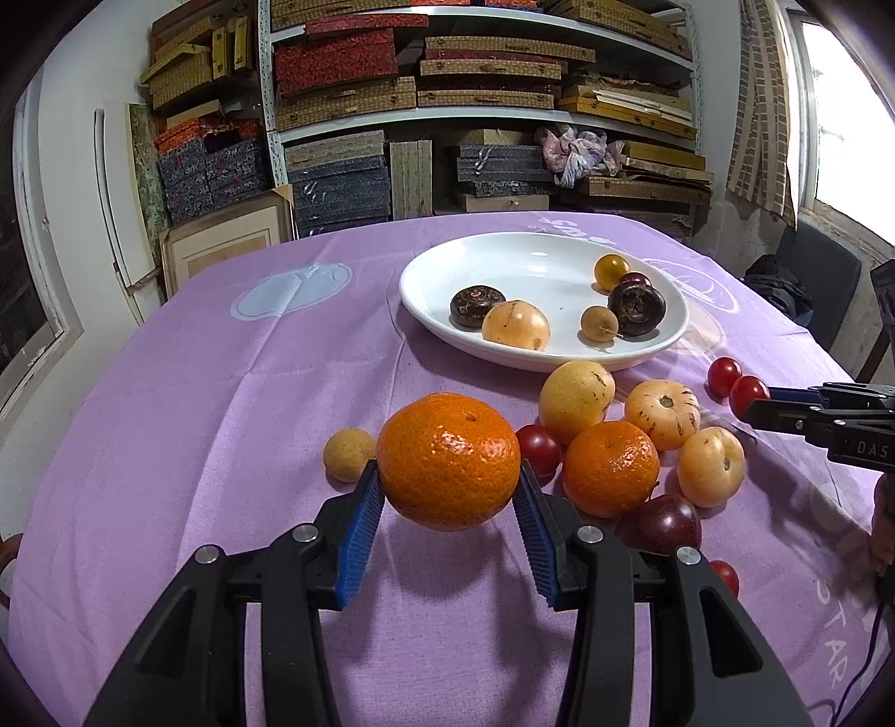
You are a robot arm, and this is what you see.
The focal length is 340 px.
Q1. Subtracting the camera distance of the red tomato at x=725, y=369 from that of the orange at x=446, y=453, is the result positive or negative?
A1. Negative.

Q2. In a horizontally flipped copy of this photo, is the tan round fruit at x=576, y=395 to the left or right of the red tomato at x=725, y=369?
A2. Right.

Q3. If a portrait-mode effect kept the foreground crisp and blurred the background, which of the orange at x=446, y=453 or the red tomato at x=725, y=369 would end up blurrier?
A3. The red tomato.

